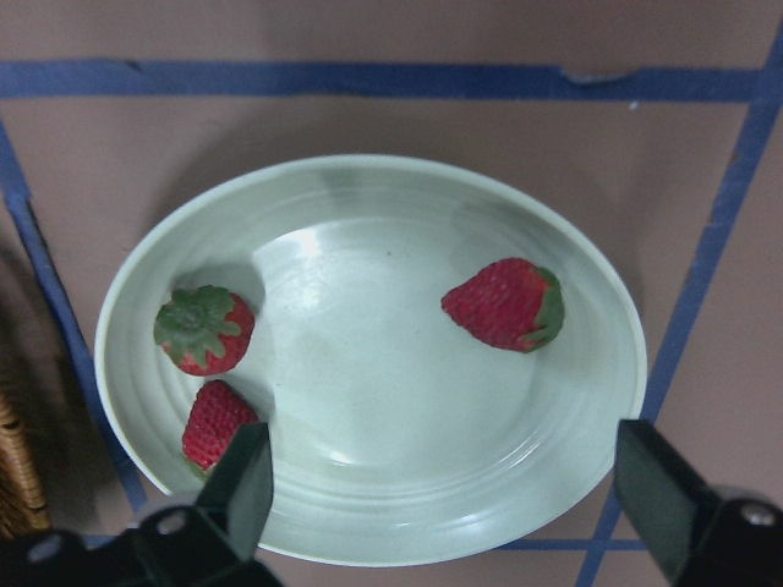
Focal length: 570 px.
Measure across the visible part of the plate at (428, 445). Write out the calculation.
Physical size ≈ 18.6 cm
Edge pixels: (96, 360), (645, 360)
Size in the image = 645 - 96 = 549 px
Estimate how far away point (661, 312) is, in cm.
21.7
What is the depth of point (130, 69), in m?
0.17
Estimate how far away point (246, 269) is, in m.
0.19
